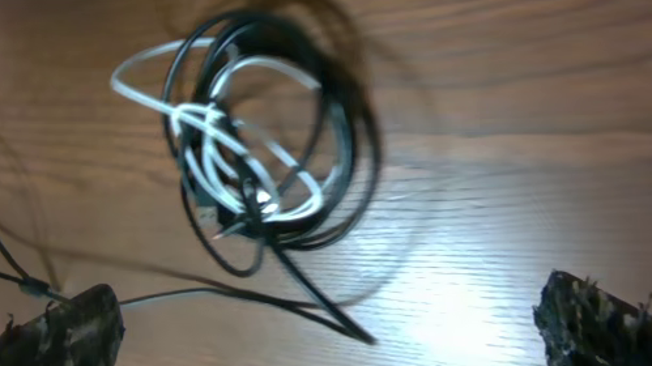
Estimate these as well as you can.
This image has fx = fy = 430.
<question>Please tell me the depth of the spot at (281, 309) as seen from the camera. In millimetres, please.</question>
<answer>307 mm, roughly.</answer>
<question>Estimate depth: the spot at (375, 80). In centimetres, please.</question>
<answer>The spot at (375, 80) sits about 23.1 cm away.</answer>
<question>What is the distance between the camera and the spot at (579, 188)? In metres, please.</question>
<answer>Roughly 0.214 m.</answer>
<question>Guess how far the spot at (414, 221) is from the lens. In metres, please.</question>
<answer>Its depth is about 0.250 m.</answer>
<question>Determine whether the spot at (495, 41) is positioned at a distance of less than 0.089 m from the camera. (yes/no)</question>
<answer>No</answer>
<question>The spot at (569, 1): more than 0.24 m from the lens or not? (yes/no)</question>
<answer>No</answer>
